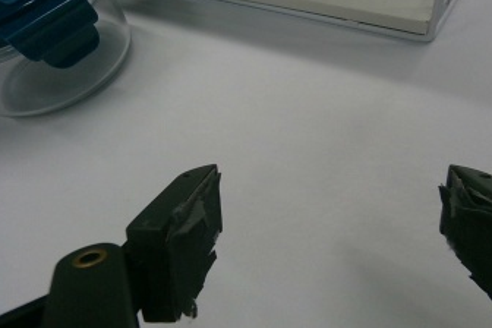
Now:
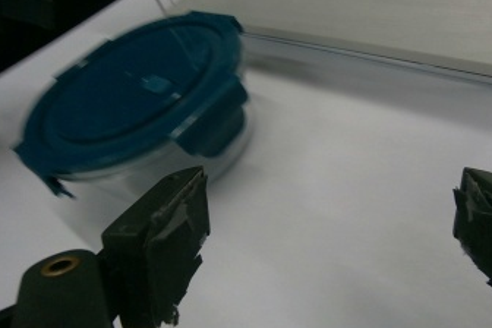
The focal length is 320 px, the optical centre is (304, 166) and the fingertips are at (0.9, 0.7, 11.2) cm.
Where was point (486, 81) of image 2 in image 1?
[397, 35]
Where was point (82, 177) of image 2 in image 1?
out of view
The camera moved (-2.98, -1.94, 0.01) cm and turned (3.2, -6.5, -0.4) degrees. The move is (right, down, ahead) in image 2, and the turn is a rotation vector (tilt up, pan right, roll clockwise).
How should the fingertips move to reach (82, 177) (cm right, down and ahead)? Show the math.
Match in image 1: out of view, so can't triangulate
Depth by eye ≈ 16.9 cm
Right of the camera = (x − centre x) × depth ÷ focal length = (82 − 304) × 16.9 ÷ 320 = -11.7 cm
Down from the camera = (y − centre y) × depth ÷ focal length = (177 − 166) × 16.9 ÷ 320 = 0.6 cm
Offset = (right, down, depth) − fingertips = (-11.7, 0.6, 16.9) − (0.9, 0.7, 11.2) = (-12.6, -0.1, 5.7) cm
Between the fingers? no
